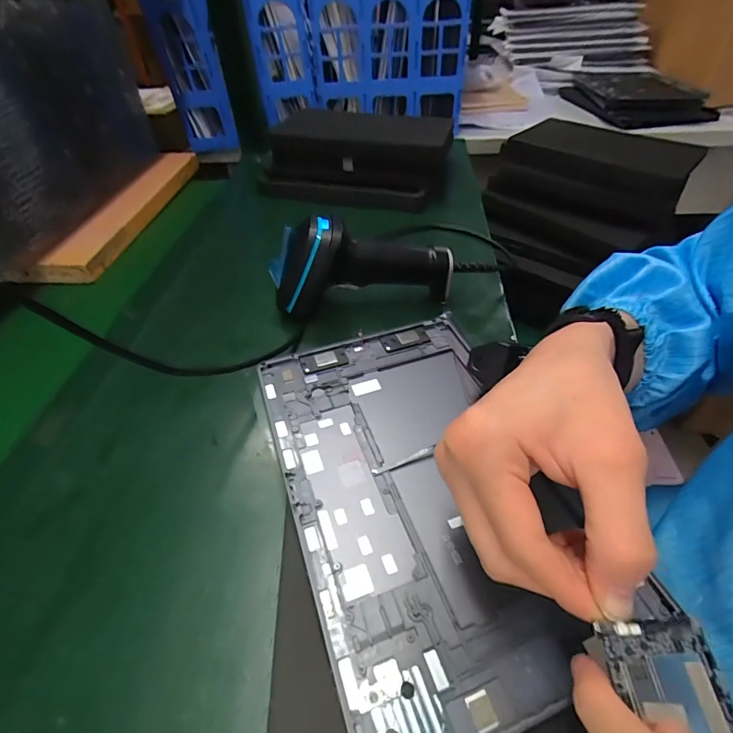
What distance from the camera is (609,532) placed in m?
0.15

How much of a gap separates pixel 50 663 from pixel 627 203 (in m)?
0.74

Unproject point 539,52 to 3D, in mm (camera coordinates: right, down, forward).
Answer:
(394, -713, 934)

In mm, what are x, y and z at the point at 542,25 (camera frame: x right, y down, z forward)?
(390, -759, 914)

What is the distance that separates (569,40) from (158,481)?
3.880 feet

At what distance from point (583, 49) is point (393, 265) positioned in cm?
92.4

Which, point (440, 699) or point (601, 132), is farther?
point (601, 132)

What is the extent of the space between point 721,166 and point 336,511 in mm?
1050

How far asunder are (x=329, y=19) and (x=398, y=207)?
35.1cm

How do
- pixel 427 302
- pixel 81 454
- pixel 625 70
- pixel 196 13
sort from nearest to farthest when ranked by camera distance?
pixel 81 454
pixel 427 302
pixel 196 13
pixel 625 70

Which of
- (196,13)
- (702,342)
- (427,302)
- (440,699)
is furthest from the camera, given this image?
(196,13)

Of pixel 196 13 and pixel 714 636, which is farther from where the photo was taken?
pixel 196 13

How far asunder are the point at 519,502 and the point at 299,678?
0.13 meters

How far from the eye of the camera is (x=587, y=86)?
89.9 centimetres

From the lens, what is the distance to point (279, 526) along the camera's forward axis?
10.10 inches

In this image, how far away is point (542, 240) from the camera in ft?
2.12

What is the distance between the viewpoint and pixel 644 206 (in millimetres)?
563

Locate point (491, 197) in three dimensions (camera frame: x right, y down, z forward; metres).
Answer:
(0.203, -0.274, 0.666)

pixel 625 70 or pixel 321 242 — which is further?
pixel 625 70

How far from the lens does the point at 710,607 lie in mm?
212

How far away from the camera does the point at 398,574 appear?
0.720 ft

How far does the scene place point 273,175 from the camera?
1.900ft

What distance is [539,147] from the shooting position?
2.023ft
